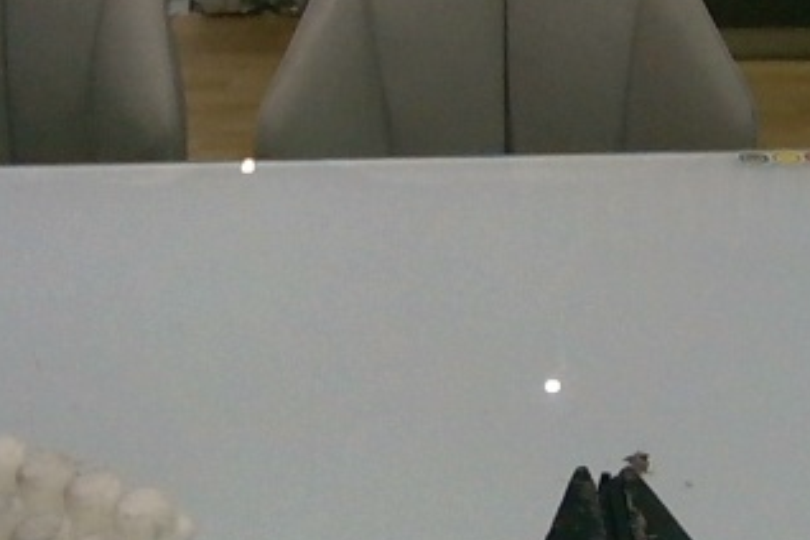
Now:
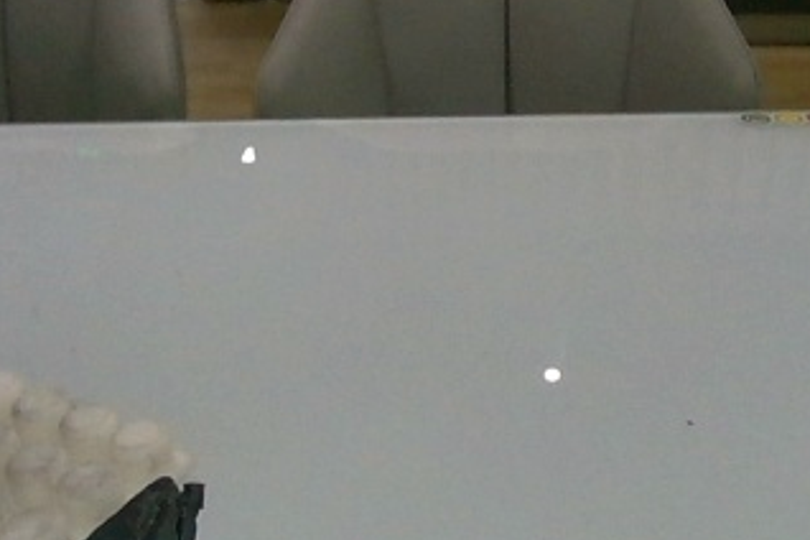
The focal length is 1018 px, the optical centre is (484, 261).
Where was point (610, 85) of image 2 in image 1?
[608, 119]
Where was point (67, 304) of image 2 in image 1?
[70, 358]
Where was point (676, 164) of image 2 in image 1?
[674, 205]
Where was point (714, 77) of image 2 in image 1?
[711, 115]
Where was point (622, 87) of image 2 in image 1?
[621, 122]
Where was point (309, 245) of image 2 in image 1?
[309, 294]
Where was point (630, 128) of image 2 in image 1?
[628, 168]
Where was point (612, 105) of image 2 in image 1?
[610, 139]
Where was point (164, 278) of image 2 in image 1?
[166, 330]
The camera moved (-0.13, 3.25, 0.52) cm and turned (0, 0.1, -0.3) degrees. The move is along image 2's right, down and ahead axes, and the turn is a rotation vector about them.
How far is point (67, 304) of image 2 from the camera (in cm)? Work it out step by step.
In image 1: (70, 358)
Lens distortion: small
Without the rotation = (70, 358) rotated by (0, -0.1, 0.3) degrees = (67, 356)
Disparity in y = 356 − 304 = 52 px
Pixels from centre = 356 − 261 = 95 px
Depth = (focal length × move down − pixels from centre × move ahead) ÷ disparity = (1018 × 3.25 − 95 × 0.52) ÷ 52 = (3308.5 − 49.4) ÷ 52 = 3259.1 ÷ 52 = 62.7 cm
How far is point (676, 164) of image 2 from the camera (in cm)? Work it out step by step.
In image 1: (674, 205)
Lens distortion: small
Without the rotation = (674, 205) rotated by (0, -0.1, 0.3) degrees = (672, 206)
Disparity in y = 206 − 164 = 42 px
Pixels from centre = 206 − 261 = -55 px
Depth = (focal length × move down − pixels from centre × move ahead) ÷ disparity = (1018 × 3.25 − (-55) × 0.52) ÷ 42 = (3308.5 − (-28.6)) ÷ 42 = 3337.1 ÷ 42 = 79.5 cm
